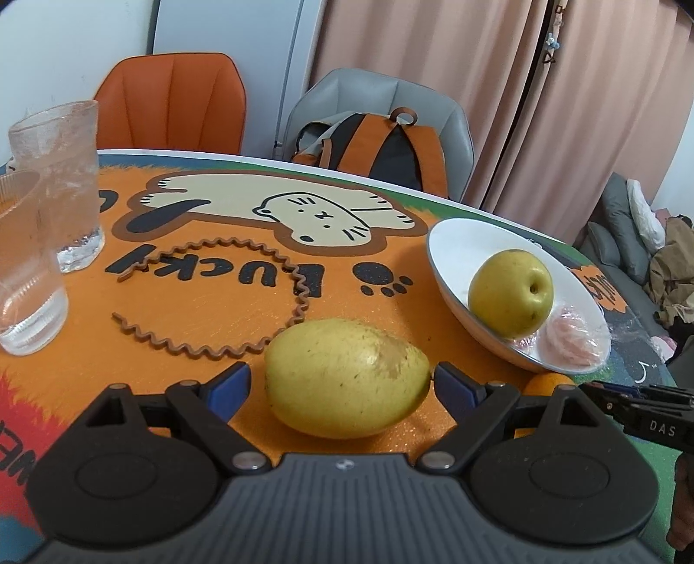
**Question:** In comparison to the white plate at (459, 245), how is the big yellow pear at (512, 288) placed relative to the camera: farther or closer?
**Answer:** closer

**Question:** The white plate at (459, 245) is where the large yellow pear at (338, 378) has to end up. Which way does it move, left or right?
**Answer:** right

**Question:** For the white plate at (459, 245) to reach the large yellow pear at (338, 378), which depth direction relative to the camera is needed: farther or closer?
**Answer:** closer

**Question:** Moving the backpack at (379, 147) toward the big yellow pear at (512, 288): is that a move to the left or to the right in this view?
**Answer:** right

**Question:** Does the large yellow pear at (338, 378) measure less than 9 cm in width? Write 1 for yes and 0 for no.
**Answer:** 1

**Question:** Would carrying the white plate at (459, 245) to the backpack at (379, 147) move it farther from the camera or closer to the camera?
**Answer:** farther

**Question:** Measured from the backpack at (379, 147), is the big yellow pear at (512, 288) up or down in the camera frame?
**Answer:** down

**Question:** Which way does the big yellow pear at (512, 288) have to go in the picture to reach the large yellow pear at (338, 378)? Up or down?
**Answer:** down

